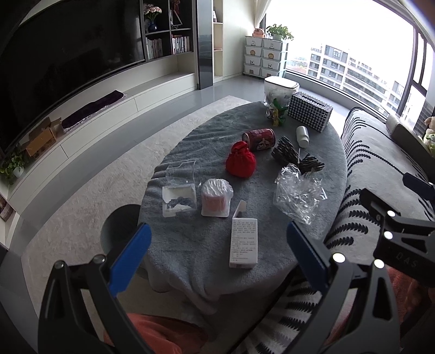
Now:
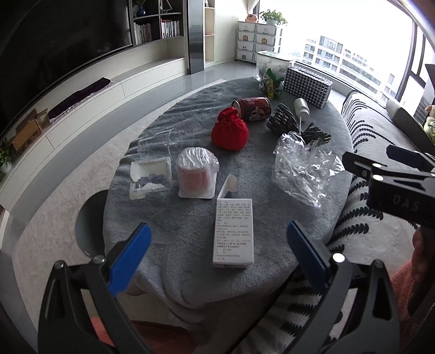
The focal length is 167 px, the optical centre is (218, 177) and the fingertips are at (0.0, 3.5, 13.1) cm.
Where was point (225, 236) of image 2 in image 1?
[238, 245]
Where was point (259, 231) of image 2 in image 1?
[262, 242]
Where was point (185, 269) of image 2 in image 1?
[207, 269]
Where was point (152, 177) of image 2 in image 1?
[180, 199]
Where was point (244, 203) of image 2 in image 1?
[252, 221]
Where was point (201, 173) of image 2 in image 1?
[220, 199]
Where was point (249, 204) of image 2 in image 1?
[255, 223]
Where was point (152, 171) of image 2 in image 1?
[180, 195]
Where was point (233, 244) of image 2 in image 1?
[243, 250]
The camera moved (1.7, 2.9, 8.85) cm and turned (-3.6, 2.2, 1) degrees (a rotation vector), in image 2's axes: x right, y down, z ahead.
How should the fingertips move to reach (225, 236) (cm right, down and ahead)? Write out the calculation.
Match in image 1: (238, 245)
Lens distortion: small
Without the rotation = (238, 245) rotated by (3.6, -2.2, -1) degrees = (232, 233)
Parallax in x = 232 - 225 = 7 px, too small to triangulate
Depth by eye: about 19.5 cm
Right of the camera: about 0.9 cm
Down from the camera: about 7.2 cm
Offset = (right, down, depth) - fingertips = (0.9, 7.2, 19.5) - (0.0, 3.5, 13.1) = (0.9, 3.7, 6.4) cm
Is that point where the fingertips would close? no
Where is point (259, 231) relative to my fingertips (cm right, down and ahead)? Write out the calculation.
Match in image 1: (262, 242)
Lens distortion: small
Without the rotation = (262, 242) rotated by (3.6, -2.2, -1) degrees = (255, 229)
Parallax in x = 255 - 259 = -4 px, too small to triangulate
Depth by eye: about 24.1 cm
Right of the camera: about 6.2 cm
Down from the camera: about 8.3 cm
Offset = (right, down, depth) - fingertips = (6.2, 8.3, 24.1) - (0.0, 3.5, 13.1) = (6.2, 4.8, 11.0) cm
Is that point where the fingertips would close? no
